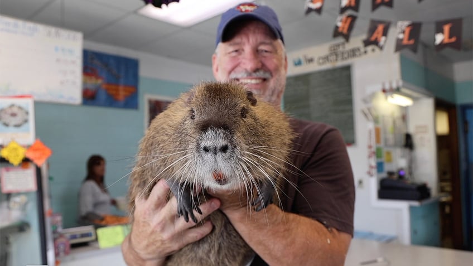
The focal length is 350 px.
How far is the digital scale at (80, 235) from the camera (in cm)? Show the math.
Edge pixels: (61, 233), (95, 228)
Actual span ≈ 26.8 cm
Span in pixels = √((95 - 61)² + (233 - 228)²) = 34 px
Depth = focal length · actual span / span in pixels = 350 · 26.8 / 34 = 275.9 cm
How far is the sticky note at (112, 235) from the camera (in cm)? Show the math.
Edge pixels: (97, 237), (127, 232)
Actual span ≈ 25.4 cm
Span in pixels = √((127 - 97)² + (237 - 232)²) = 30 px
Depth = focal length · actual span / span in pixels = 350 · 25.4 / 30 = 296.3 cm
